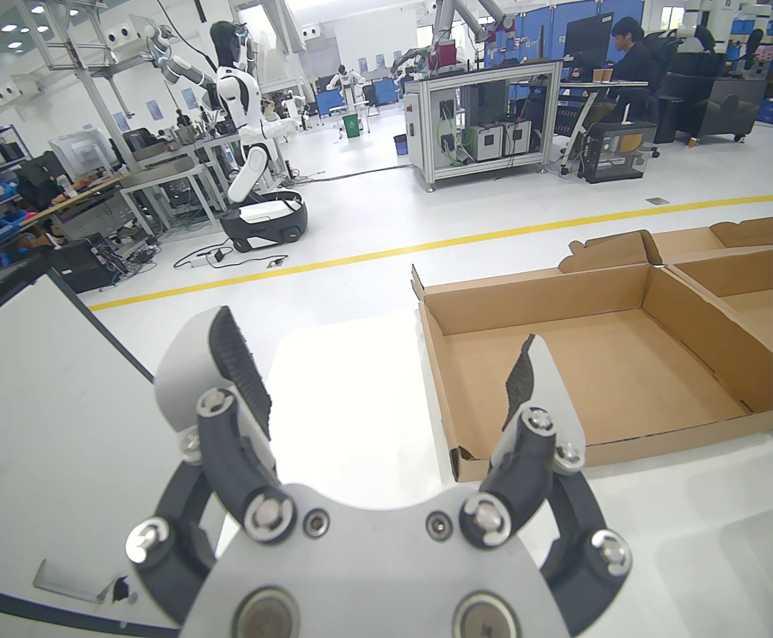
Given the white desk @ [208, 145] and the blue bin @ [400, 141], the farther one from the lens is the blue bin.
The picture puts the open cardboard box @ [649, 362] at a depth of 32.6 cm.
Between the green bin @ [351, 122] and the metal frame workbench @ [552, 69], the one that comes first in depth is the metal frame workbench.
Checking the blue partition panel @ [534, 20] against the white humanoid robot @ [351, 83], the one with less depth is the blue partition panel.
